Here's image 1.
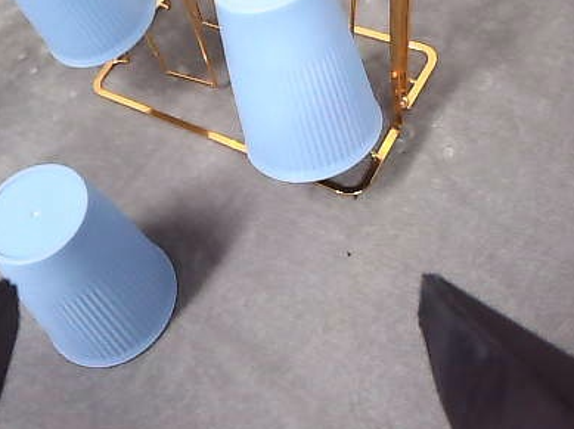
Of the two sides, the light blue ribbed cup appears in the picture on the left.
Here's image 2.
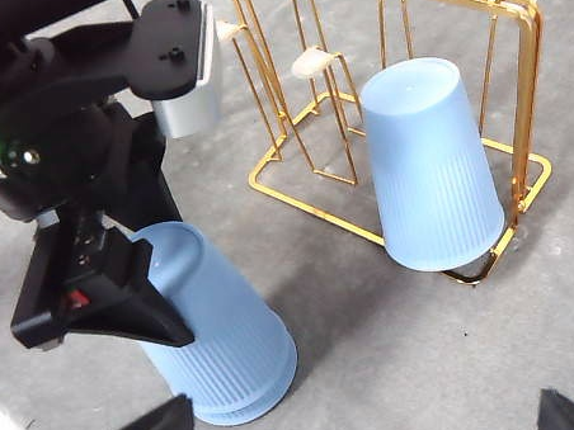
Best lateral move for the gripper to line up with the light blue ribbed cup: right.
